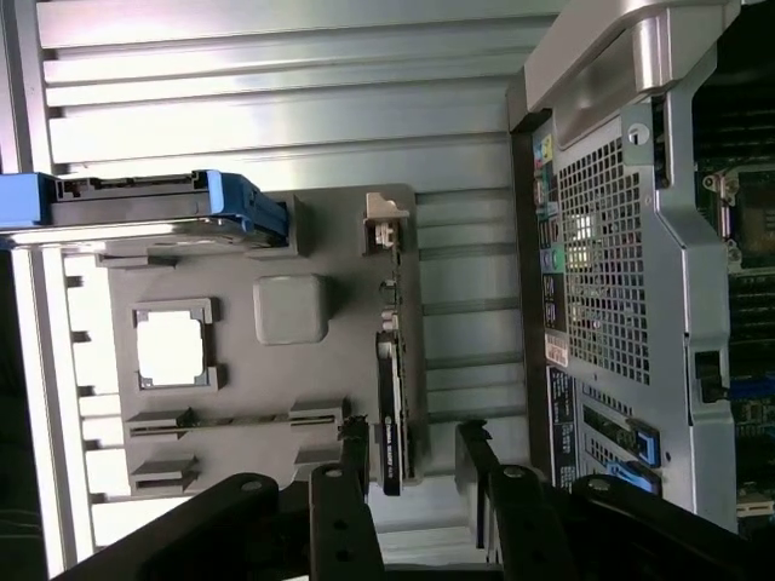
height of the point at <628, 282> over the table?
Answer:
12.2 cm.
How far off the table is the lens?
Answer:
34.1 cm.
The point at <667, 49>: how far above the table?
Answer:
16.1 cm.
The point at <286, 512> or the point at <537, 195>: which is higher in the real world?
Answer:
The point at <286, 512>.
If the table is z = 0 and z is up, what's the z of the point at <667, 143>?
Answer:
14.9 cm.
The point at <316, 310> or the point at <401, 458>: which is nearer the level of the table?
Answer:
The point at <401, 458>.
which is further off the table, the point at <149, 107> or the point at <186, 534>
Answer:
The point at <186, 534>.
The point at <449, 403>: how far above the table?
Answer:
0.0 cm.
